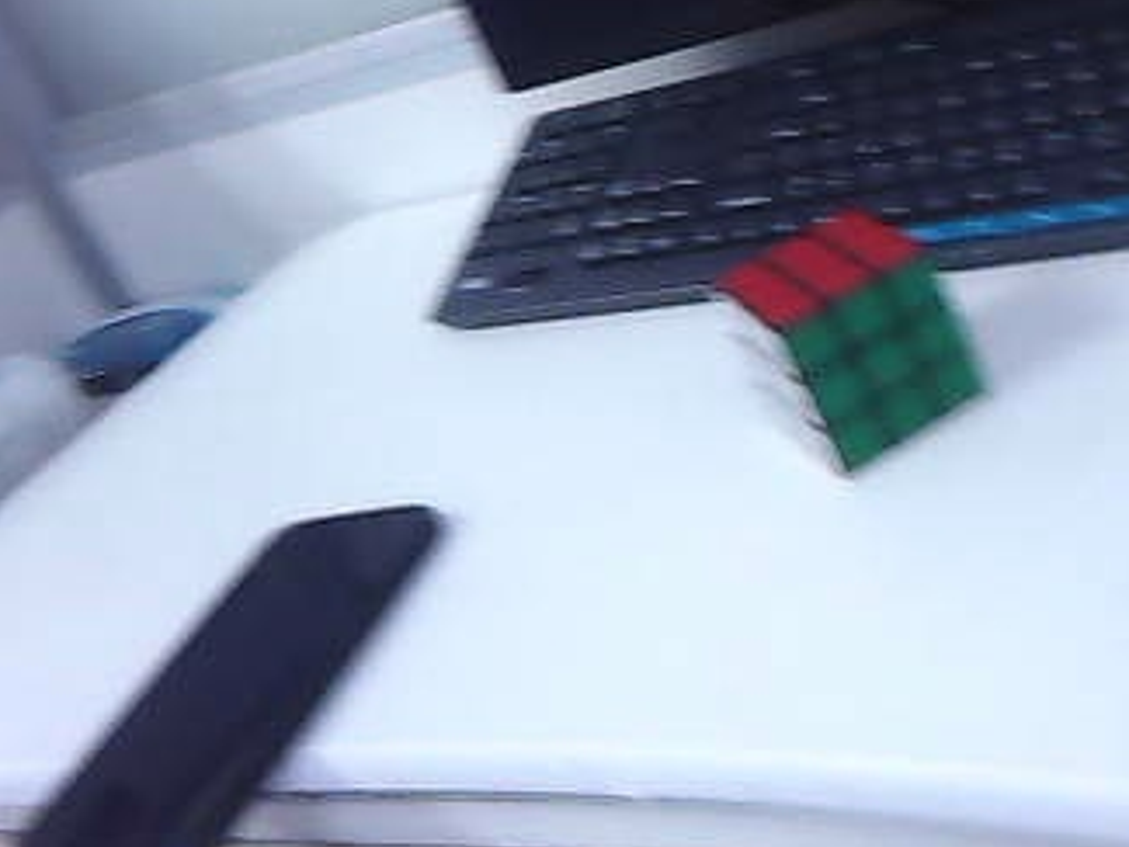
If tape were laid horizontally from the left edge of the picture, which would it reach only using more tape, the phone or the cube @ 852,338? The cube.
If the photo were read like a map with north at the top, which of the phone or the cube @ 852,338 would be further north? The cube.
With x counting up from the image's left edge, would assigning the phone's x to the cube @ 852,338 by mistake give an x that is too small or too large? Too small.
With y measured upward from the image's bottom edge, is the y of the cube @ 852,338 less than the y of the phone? No.
